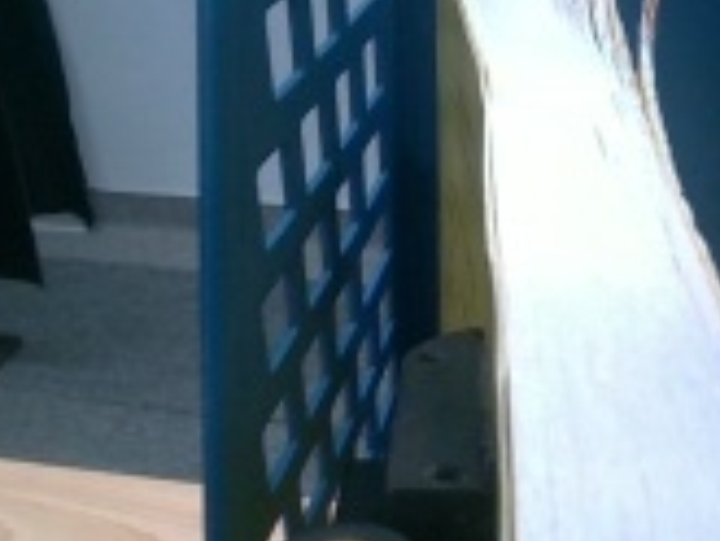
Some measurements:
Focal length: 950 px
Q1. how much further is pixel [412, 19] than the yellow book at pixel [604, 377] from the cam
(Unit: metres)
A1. 0.113m

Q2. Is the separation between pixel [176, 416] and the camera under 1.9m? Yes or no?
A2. Yes

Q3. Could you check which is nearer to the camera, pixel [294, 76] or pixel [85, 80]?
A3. Pixel [294, 76]

